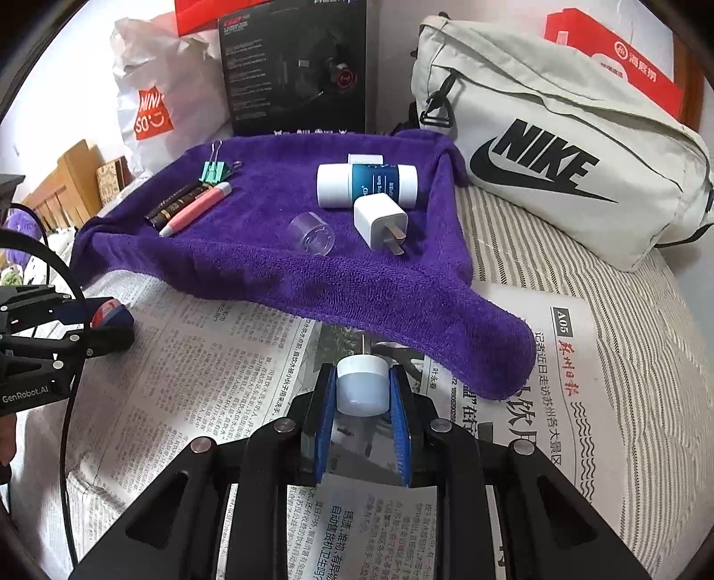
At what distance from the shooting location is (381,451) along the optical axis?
4.12 inches

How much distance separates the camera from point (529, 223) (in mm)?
220

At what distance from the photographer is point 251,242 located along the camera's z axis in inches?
7.37

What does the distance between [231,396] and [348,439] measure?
0.201ft

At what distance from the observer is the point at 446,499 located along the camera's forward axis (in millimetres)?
51

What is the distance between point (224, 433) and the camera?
107mm

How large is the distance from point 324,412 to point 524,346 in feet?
0.288

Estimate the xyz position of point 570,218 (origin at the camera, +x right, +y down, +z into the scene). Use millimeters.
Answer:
(192, -77, 192)

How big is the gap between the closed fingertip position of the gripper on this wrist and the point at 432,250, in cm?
7.7

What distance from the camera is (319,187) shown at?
0.620ft

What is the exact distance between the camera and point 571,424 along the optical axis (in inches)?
3.99

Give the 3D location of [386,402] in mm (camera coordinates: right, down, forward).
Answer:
(10, 40, 106)

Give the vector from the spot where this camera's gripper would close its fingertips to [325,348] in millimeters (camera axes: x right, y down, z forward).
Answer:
(-20, -13, 9)

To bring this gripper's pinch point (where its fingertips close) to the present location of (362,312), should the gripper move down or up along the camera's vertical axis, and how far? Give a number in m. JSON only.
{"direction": "up", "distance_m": 0.031}

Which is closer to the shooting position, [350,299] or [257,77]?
[350,299]

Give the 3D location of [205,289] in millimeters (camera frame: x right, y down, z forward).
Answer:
(-99, -8, 153)

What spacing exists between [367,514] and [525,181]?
27.0 centimetres

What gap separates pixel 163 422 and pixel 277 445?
91mm

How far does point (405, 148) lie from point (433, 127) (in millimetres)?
39

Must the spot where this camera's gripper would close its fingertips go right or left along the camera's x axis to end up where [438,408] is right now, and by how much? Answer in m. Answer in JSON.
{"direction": "right", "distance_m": 0.034}

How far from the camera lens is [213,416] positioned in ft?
0.366

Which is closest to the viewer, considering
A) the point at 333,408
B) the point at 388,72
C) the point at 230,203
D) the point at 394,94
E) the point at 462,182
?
the point at 333,408

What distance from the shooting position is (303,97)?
286mm

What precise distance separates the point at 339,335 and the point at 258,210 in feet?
0.475

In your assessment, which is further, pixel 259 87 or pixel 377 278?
pixel 259 87

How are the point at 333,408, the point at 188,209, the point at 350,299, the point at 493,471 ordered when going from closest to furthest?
the point at 493,471 → the point at 333,408 → the point at 350,299 → the point at 188,209

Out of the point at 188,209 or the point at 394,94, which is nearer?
the point at 188,209
